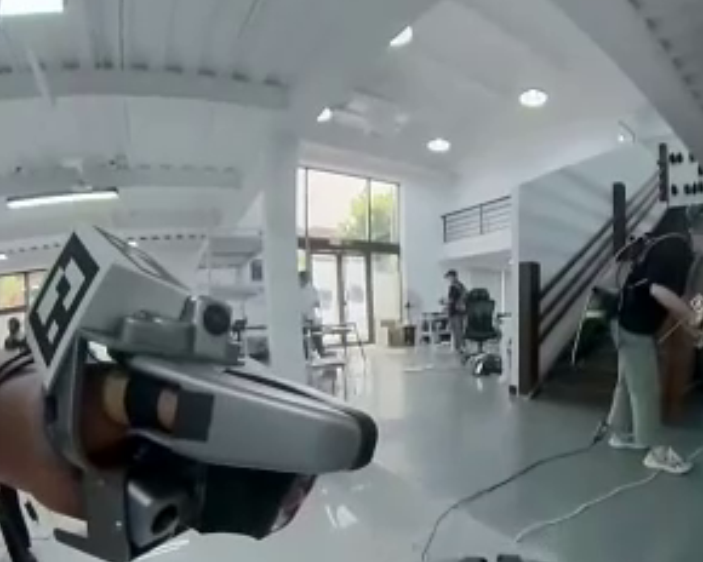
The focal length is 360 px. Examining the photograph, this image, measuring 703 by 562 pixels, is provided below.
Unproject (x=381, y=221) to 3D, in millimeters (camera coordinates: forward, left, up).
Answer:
(6845, -513, 1064)

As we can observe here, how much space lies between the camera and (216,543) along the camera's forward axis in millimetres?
1717

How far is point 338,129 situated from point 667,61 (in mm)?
5486

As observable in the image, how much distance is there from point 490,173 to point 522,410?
489.3cm

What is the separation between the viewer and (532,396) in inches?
115.51

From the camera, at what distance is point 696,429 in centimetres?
154.2

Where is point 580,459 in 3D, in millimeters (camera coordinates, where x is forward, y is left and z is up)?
(1524, -1188, -941)

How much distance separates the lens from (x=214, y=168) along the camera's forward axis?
4.523m

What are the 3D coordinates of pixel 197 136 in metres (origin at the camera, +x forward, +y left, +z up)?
(3.761, 1.520, 1.395)

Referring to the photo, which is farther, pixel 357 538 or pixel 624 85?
pixel 624 85

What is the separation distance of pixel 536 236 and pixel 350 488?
2866mm

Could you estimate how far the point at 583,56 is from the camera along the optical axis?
365.8 centimetres

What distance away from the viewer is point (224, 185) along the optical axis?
4.618m

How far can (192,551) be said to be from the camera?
166.6cm

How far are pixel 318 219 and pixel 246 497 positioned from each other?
6.569 meters

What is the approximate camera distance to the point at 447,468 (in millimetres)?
1721

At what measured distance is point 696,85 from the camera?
1.870 meters

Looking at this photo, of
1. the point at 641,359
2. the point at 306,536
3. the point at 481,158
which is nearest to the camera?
the point at 641,359

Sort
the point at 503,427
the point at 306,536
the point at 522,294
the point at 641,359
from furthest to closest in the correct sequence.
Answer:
the point at 522,294
the point at 503,427
the point at 306,536
the point at 641,359

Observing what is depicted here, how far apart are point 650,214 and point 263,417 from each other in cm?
630.4

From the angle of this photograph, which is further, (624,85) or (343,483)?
(624,85)

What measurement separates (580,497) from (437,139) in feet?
20.931

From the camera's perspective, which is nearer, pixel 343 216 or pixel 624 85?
pixel 624 85
